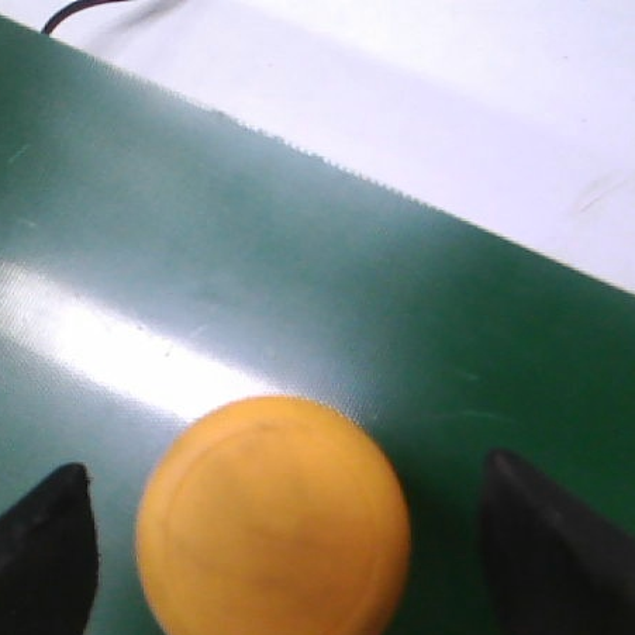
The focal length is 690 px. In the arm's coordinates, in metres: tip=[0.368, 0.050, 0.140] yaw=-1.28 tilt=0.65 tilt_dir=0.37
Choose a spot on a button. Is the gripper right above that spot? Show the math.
Button: at (273, 531)
Where the gripper would land: (294, 510)
Gap right in the image ≈ -0.003 m
Gap up in the image ≈ -0.002 m
Image right, in the arm's axes = (cos(yaw), sin(yaw)) = (cos(-1.28), sin(-1.28)) = (0.287, -0.958)
Image up, in the arm's axes = (-sin(yaw), cos(yaw)) = (0.958, 0.287)
Move = gap right × image right + gap up × image up = -0.003 × (0.287, -0.958) + (-0.002) × (0.958, 0.287) = (-0.003, 0.002) m
Goal = tip + move = (0.368, 0.050) + (-0.003, 0.002) = (0.365, 0.052) m
Distance to move = √((-0.003)² + 0.002²) = 0.004 m
Lined up (within 0.02 m)? 0.004 < 0.02, so yes
